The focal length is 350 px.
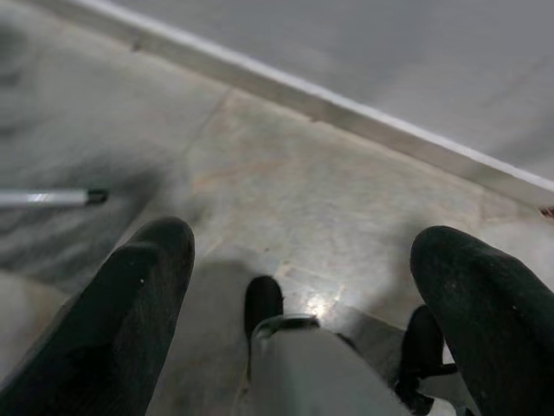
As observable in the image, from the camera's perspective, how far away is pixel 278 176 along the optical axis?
2.194 feet

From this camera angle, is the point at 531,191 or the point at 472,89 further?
the point at 531,191

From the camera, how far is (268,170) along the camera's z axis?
670mm

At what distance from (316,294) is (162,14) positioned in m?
0.552

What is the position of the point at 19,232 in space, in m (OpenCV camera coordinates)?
(-0.477, 0.048, 0.646)

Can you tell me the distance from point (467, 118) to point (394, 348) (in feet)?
1.366

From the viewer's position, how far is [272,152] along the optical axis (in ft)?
2.212

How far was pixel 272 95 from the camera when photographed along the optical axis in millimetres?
674

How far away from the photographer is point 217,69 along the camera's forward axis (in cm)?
65.8

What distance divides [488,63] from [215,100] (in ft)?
1.522

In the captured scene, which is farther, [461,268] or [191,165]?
[191,165]

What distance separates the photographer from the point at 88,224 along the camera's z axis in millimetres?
651

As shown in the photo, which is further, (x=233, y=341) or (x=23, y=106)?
(x=23, y=106)

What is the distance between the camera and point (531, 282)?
0.067m

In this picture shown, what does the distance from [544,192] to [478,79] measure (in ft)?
1.088

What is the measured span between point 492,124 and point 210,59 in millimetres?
489

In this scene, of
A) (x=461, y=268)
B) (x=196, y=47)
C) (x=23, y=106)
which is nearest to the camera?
(x=461, y=268)

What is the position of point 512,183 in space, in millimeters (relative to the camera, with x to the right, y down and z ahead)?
(449, -44, 656)

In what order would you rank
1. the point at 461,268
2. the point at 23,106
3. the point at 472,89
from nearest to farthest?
the point at 461,268 < the point at 472,89 < the point at 23,106

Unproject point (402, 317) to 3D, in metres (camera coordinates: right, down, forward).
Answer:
(0.232, 0.204, 0.638)

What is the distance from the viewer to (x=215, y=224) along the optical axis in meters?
0.656

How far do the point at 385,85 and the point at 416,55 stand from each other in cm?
8.5

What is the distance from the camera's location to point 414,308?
641mm
